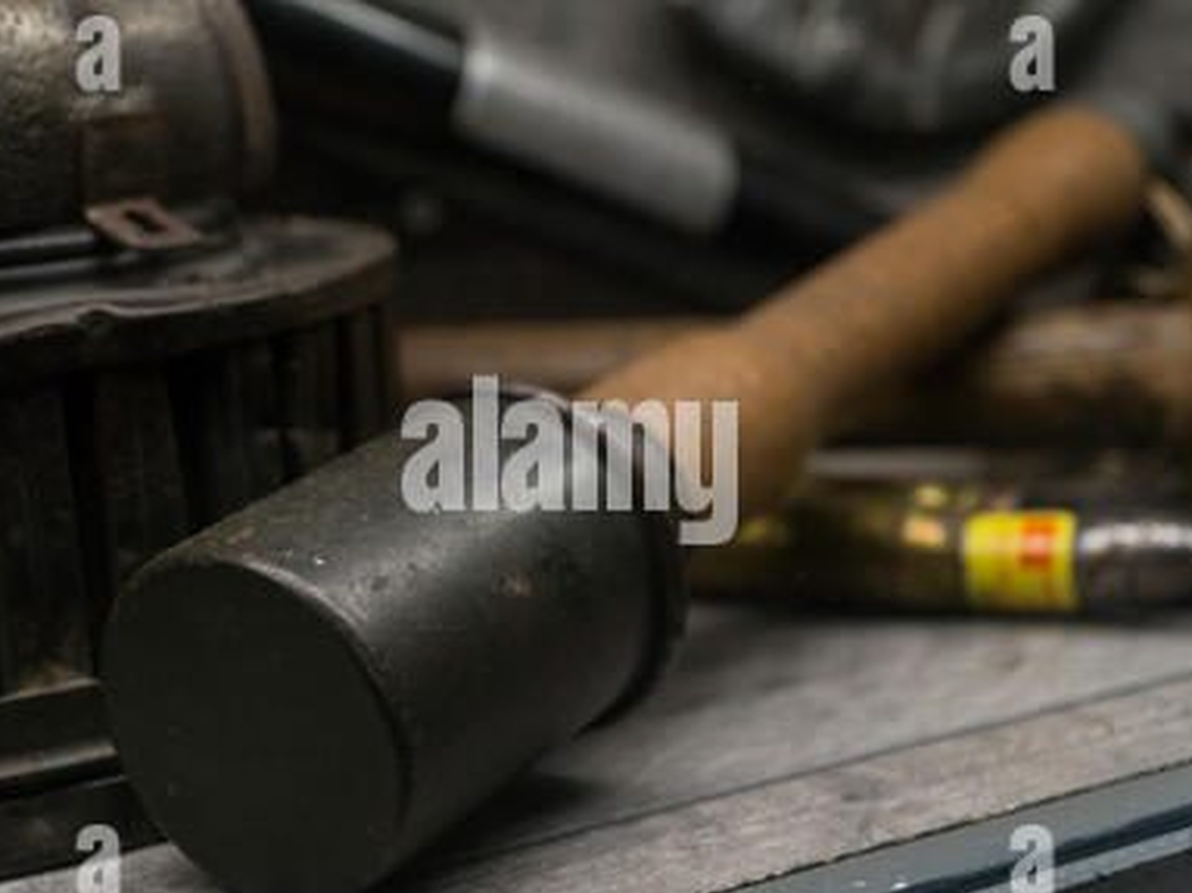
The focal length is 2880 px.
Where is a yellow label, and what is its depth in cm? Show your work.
Location: (1022, 561)
Opposite edges: (966, 558), (1072, 567)
Span in the image = sqrt((1072 - 966)**2 + (567 - 558)**2) = 106 px
True span ~ 3.0 cm
Depth = focal length * true span / span in the image = 2880 * 3.0 / 106 = 81.5 cm
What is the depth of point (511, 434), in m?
0.656
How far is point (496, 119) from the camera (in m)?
0.893
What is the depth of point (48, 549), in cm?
65.2
